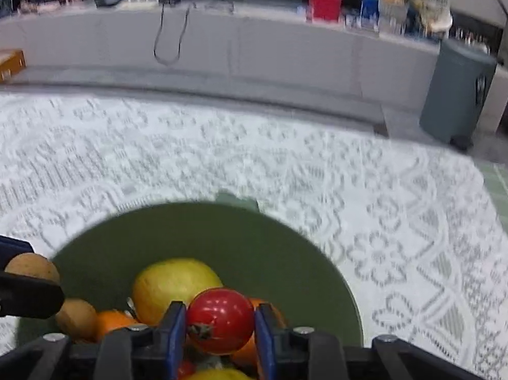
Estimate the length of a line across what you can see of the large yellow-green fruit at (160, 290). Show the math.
Actual size ≈ 5.7 cm
Opposite edges: (134, 306), (205, 264)
Size in pixels = √((205 − 134)² + (306 − 264)²) = 82 px
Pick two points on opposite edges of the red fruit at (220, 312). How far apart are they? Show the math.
Actual size ≈ 2.6 cm
Opposite edges: (220, 288), (220, 354)
Size in pixels = 354 − 288 = 66 px
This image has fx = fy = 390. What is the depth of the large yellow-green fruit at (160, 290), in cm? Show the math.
Distance from the camera = focal length × actual size / size in pixels = 390 × 5.7 / 82 = 27.1 cm
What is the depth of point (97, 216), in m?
0.38
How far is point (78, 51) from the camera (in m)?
1.74
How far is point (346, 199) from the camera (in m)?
0.41
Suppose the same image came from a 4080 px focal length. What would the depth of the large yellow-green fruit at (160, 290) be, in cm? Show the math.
Distance from the camera = focal length × actual size / size in pixels = 4080 × 5.7 / 82 = 283.6 cm
